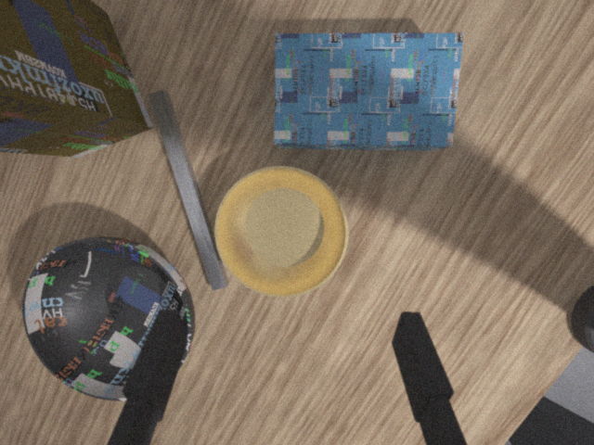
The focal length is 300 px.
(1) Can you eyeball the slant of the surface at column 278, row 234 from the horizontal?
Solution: 0°.
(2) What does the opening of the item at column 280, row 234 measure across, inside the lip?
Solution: 12 centimetres.
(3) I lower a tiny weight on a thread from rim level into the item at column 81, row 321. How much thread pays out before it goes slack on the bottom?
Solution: 5 centimetres.
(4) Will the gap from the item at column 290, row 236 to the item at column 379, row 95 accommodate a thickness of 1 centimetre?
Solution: Yes.
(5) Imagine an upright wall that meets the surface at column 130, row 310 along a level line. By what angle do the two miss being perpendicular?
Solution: 0°.
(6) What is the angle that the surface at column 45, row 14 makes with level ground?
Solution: 90°.
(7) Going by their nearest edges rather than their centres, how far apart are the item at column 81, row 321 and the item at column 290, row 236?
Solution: 4 centimetres.
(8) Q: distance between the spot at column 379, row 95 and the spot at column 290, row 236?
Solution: 16 centimetres.
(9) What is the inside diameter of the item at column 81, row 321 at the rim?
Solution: 16 centimetres.
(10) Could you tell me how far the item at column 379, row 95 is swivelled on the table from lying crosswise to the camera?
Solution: 1°.
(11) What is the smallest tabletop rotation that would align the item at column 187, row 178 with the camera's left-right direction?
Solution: 75°.
